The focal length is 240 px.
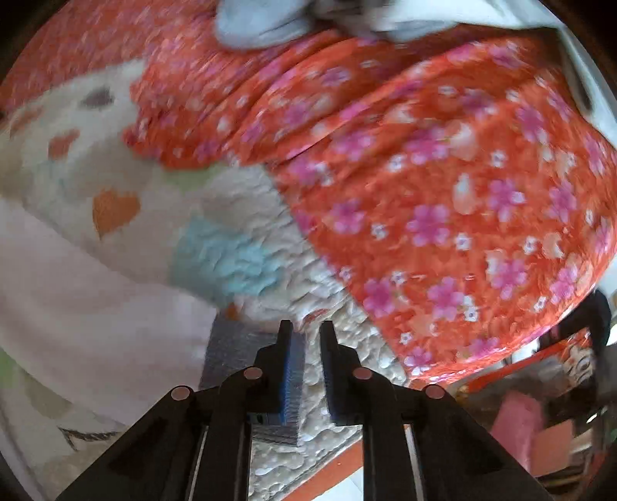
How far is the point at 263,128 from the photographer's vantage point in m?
0.22

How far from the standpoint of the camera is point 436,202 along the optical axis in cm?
15.3

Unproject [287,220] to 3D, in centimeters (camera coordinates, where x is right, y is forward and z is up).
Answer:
(-1.6, 21.6, 4.1)

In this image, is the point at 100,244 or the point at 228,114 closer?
the point at 100,244

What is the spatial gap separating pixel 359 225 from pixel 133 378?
20.4cm

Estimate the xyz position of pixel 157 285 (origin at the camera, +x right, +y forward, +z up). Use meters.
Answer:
(-0.108, 0.150, -0.015)

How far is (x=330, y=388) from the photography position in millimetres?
77

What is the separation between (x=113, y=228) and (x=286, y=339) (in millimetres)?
176

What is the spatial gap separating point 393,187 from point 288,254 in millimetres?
102

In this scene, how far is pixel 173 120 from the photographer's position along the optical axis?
0.682ft

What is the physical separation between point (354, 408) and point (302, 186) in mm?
188

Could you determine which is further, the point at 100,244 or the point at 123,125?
the point at 123,125

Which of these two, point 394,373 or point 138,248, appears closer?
point 138,248

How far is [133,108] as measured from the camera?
0.20 meters

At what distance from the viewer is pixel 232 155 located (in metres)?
0.23

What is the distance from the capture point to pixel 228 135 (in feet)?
0.73

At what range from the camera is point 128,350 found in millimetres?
120
